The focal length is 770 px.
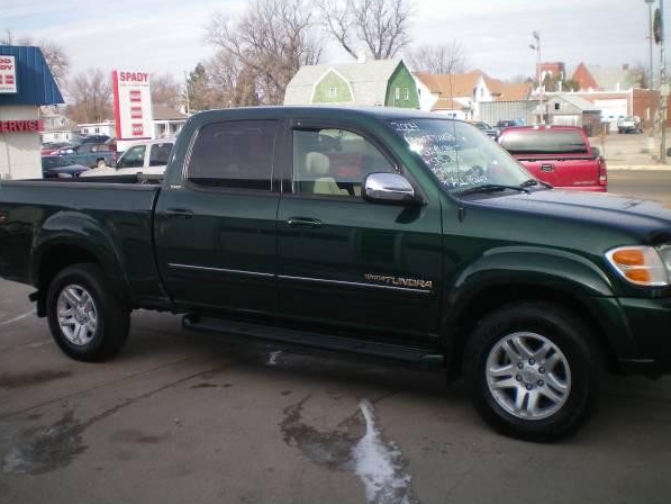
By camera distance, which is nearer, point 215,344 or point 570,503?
point 570,503

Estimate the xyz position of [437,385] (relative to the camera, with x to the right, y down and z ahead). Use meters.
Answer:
(0.75, 0.98, 5.69)

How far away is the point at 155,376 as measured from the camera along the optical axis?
6.13 metres

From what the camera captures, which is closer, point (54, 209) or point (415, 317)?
point (415, 317)

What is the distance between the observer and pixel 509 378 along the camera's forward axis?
15.0ft

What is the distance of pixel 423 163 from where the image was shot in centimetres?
492

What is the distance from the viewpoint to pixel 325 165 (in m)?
5.32

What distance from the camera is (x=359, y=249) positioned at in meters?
4.96

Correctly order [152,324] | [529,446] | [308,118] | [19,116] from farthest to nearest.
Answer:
[19,116] > [152,324] > [308,118] > [529,446]

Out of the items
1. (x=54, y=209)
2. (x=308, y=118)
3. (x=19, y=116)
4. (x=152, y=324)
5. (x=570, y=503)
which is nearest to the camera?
(x=570, y=503)

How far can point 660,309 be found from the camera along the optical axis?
413 centimetres

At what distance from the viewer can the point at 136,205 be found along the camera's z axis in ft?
19.6

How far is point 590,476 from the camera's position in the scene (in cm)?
408

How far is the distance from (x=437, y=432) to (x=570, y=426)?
2.63 ft

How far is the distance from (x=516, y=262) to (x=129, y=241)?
309cm

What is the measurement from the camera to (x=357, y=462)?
433cm

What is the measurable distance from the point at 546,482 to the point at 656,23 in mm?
29767

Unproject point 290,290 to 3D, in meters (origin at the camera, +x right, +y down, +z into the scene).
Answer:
(-0.31, 0.27, 5.30)

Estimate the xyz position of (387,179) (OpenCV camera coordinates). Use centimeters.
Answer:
(32, -45, 475)

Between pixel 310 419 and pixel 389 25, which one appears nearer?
pixel 310 419

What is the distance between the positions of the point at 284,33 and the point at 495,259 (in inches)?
2544

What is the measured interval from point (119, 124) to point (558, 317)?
23119mm

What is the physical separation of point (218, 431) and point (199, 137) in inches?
89.0
